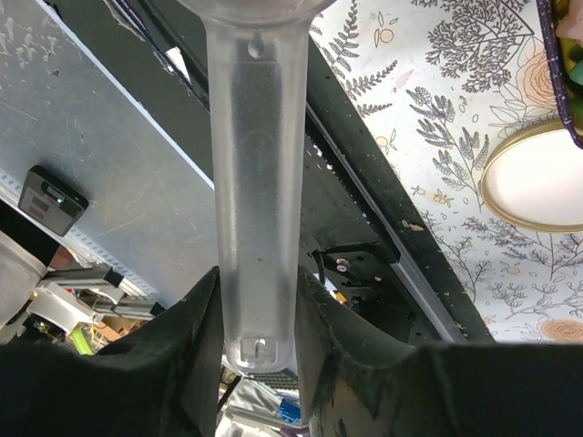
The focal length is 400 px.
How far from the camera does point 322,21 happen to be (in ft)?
0.73

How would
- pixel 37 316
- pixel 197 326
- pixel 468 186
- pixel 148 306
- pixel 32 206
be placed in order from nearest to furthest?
pixel 197 326
pixel 468 186
pixel 32 206
pixel 148 306
pixel 37 316

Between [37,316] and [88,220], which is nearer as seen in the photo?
[88,220]

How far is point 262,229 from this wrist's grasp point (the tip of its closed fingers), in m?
0.04

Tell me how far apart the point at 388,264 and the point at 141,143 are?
258 millimetres

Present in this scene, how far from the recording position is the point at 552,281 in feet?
1.06

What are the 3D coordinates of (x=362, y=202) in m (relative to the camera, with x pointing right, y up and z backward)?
(0.058, 0.013, -0.335)

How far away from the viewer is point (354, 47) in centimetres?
22.8

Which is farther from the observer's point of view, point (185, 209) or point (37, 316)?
point (37, 316)

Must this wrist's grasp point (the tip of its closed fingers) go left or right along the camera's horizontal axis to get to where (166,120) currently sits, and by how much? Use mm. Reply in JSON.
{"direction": "left", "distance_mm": 92}

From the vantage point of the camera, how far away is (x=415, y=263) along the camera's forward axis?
0.40 metres

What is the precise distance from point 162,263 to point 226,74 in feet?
1.70

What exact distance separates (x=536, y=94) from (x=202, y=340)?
21.8 centimetres

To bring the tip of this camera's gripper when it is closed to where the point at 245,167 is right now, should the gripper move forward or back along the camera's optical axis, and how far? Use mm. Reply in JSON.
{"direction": "back", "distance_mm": 48}

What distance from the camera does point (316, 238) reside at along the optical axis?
38.4 centimetres

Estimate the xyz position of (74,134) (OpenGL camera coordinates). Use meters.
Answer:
(-0.222, 0.086, -0.385)

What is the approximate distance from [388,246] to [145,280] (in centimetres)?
45.5

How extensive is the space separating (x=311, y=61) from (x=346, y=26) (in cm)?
4.6

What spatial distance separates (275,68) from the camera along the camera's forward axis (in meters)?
0.09

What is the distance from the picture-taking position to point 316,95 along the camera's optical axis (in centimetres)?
28.3

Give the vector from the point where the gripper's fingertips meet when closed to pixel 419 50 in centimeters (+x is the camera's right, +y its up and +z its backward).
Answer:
(8.1, 11.0, -6.9)

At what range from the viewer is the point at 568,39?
17.8cm

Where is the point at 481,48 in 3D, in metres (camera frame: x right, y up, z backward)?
(0.096, 0.086, -0.207)

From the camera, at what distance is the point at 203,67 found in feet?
0.90

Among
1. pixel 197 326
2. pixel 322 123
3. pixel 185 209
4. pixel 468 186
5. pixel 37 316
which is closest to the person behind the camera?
pixel 197 326

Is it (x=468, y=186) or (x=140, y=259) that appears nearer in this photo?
(x=468, y=186)

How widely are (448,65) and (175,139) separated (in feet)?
0.72
